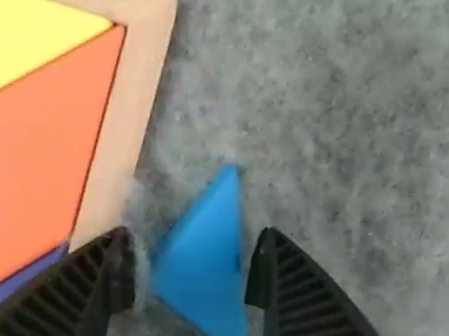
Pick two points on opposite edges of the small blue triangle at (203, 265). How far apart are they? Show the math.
Actual size ~ 2.1 cm
Edge pixels: (153, 268), (242, 263)
Apparent size = sqrt((242 - 153)**2 + (268 - 263)**2) = 89 px
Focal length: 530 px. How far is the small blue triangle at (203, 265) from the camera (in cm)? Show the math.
Distance from the camera = focal length * actual size / apparent size = 530 * 2.1 / 89 = 12.5 cm
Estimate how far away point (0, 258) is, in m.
0.12
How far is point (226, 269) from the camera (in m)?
0.13
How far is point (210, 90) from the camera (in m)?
0.13
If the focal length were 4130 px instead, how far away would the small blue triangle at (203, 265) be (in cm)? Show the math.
Distance from the camera = focal length * actual size / apparent size = 4130 * 2.1 / 89 = 97.4 cm
